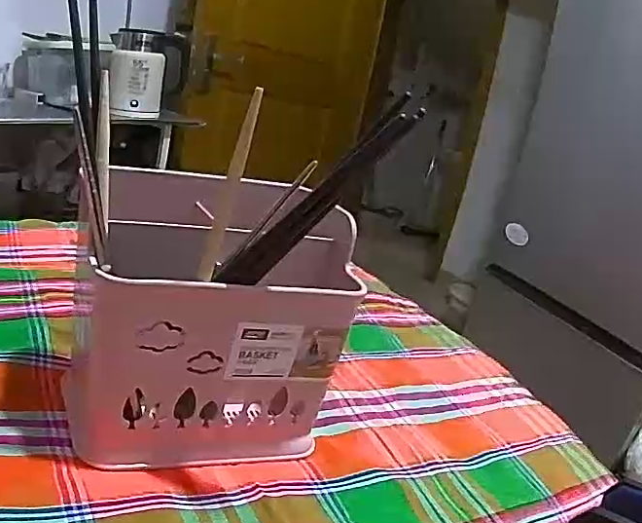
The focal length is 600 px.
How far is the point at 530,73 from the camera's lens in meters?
2.918

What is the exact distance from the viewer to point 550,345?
4.153ft

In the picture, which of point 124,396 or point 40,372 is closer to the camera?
point 124,396

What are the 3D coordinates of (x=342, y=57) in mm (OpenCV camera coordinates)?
(115, -755, 2147)

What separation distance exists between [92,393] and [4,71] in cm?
164.4

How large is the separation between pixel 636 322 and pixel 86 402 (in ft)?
3.871

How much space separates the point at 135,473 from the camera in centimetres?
28.7

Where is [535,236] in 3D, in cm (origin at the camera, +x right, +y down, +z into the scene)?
(49.0, -7.5, 130.2)

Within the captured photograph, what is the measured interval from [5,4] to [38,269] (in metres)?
1.434

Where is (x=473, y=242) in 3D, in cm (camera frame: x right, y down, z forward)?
(85.0, -13.2, 326.4)

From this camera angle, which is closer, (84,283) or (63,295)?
(84,283)

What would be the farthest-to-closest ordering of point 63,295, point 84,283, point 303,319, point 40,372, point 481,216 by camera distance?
point 481,216 > point 63,295 > point 40,372 > point 303,319 > point 84,283

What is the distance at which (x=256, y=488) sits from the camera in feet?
1.006

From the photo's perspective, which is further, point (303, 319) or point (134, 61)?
point (134, 61)

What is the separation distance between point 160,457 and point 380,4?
2226 millimetres

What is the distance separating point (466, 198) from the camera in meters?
3.281

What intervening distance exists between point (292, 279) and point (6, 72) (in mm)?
1614

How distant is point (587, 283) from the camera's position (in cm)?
122.2

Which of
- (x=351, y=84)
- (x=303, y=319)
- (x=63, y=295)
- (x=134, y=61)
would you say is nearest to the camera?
(x=303, y=319)

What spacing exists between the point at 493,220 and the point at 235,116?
1.786 m

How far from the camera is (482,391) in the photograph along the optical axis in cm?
49.6

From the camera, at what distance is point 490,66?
308.2 cm

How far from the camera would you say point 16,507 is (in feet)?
0.772
